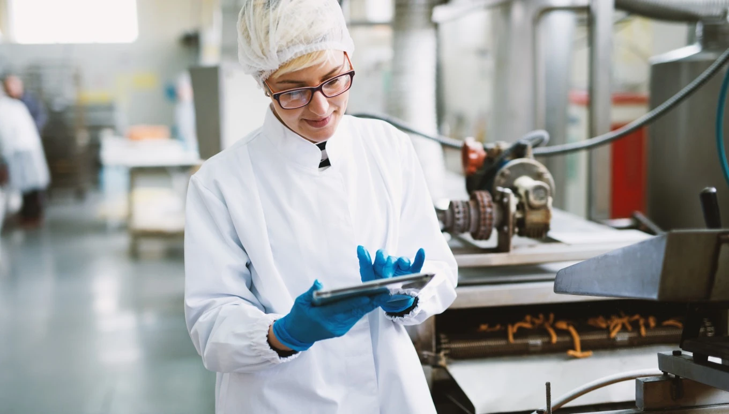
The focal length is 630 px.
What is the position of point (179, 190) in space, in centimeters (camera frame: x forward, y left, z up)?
(815, 241, 22)

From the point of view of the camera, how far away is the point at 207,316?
0.98 meters

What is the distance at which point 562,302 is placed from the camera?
1.56 m

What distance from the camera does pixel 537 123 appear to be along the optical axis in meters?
3.05

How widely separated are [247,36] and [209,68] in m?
1.80

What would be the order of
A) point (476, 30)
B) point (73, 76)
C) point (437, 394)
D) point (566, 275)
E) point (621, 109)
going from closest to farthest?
point (566, 275), point (437, 394), point (621, 109), point (476, 30), point (73, 76)

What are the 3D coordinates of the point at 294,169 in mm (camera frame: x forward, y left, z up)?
(1078, 120, 65)

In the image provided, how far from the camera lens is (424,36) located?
3.37 m

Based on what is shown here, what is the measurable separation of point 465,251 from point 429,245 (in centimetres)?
52

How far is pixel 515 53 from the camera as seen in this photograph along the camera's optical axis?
10.1 ft

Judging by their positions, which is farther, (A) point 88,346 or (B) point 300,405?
(A) point 88,346

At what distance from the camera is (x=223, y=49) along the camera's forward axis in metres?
3.77

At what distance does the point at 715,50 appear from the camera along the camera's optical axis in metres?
2.42

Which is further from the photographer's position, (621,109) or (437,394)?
(621,109)

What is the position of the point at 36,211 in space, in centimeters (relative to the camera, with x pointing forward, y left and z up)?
(713, 374, -5)

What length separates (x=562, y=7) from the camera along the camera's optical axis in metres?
2.99

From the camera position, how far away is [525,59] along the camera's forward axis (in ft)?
10.1

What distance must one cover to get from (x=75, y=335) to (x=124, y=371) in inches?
25.4

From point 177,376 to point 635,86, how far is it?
16.9 feet

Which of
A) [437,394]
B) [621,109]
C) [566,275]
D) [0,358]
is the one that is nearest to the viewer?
[566,275]

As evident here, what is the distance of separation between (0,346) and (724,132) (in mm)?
3427

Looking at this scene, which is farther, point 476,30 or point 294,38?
point 476,30

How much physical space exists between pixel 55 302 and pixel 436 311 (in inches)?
139
